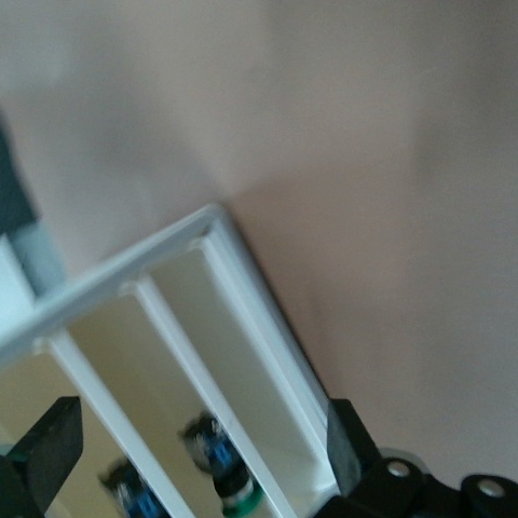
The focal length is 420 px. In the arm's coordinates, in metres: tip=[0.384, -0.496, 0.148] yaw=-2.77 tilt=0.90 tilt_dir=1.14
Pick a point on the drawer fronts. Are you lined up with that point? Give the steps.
Drawer fronts: at (152, 313)
Going straight down, the gripper lands at: (381, 246)
Error right in the image ≈ -0.116 m
Error up in the image ≈ -0.061 m
Image right, in the arm's axes = (cos(yaw), sin(yaw)) = (cos(-2.77), sin(-2.77)) = (-0.932, -0.363)
Image up, in the arm's axes = (-sin(yaw), cos(yaw)) = (0.363, -0.932)
Move = error right × image right + error up × image up = -0.116 × (-0.932, -0.363) + (-0.061) × (0.363, -0.932) = (0.086, 0.099) m
Target = tip + move = (0.384, -0.496) + (0.086, 0.099) = (0.470, -0.397) m
Length of the move = √(0.086² + 0.099²) = 0.131 m
Lined up (within 0.02 m)? 0.131 ≥ 0.02, so no
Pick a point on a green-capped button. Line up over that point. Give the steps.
Green-capped button: at (233, 486)
Going straight down, the gripper lands at: (381, 246)
Error right in the image ≈ -0.031 m
Error up in the image ≈ -0.187 m
Image right, in the arm's axes = (cos(yaw), sin(yaw)) = (cos(-2.77), sin(-2.77)) = (-0.932, -0.363)
Image up, in the arm's axes = (-sin(yaw), cos(yaw)) = (0.363, -0.932)
Move = error right × image right + error up × image up = -0.031 × (-0.932, -0.363) + (-0.187) × (0.363, -0.932) = (-0.039, 0.186) m
Target = tip + move = (0.384, -0.496) + (-0.039, 0.186) = (0.345, -0.310) m
Length of the move = √((-0.039)² + 0.186²) = 0.190 m
Lined up before moving (within 0.02 m)? 0.190 ≥ 0.02, so no
